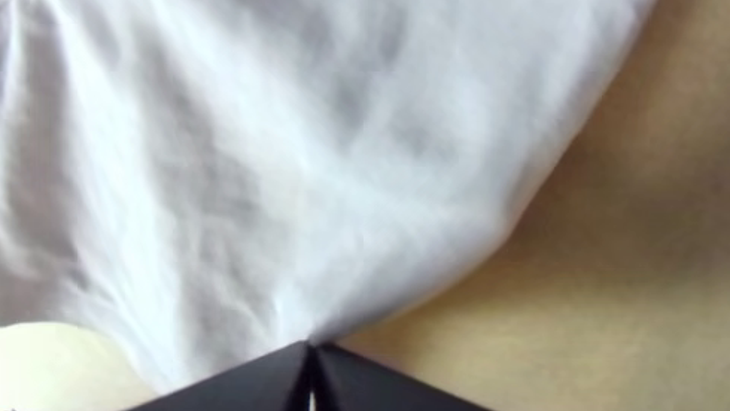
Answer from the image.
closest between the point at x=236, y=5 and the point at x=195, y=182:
point at x=236, y=5
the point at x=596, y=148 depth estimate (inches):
3.6
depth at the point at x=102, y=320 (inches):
5.9
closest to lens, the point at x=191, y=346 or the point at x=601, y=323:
point at x=601, y=323
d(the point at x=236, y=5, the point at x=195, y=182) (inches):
1.7
